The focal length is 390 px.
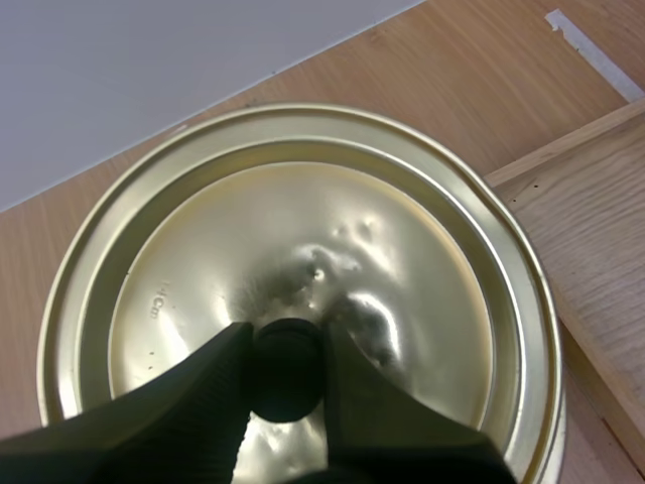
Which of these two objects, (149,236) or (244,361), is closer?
(244,361)

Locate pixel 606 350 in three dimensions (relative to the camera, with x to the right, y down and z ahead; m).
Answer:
(0.137, 0.054, 0.192)

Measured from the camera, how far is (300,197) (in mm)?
145

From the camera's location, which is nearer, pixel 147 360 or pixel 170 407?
pixel 170 407

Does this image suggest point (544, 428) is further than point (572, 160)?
No

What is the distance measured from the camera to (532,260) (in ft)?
0.43

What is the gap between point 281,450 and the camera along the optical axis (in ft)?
0.42

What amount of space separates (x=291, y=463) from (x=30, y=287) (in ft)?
0.73

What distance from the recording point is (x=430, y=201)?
140 mm

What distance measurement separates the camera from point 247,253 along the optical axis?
14.4 centimetres

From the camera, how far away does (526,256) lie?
0.13m

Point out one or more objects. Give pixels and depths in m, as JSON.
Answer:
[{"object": "lid", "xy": [404, 272], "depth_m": 0.141}]

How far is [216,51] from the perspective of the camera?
267 millimetres

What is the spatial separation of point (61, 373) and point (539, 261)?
6.59 inches

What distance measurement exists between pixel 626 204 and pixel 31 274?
0.36 metres

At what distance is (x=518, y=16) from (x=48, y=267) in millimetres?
361

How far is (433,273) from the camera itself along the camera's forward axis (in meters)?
0.14

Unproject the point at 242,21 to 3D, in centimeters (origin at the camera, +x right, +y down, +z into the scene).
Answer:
(-6.0, -15.0, 26.6)
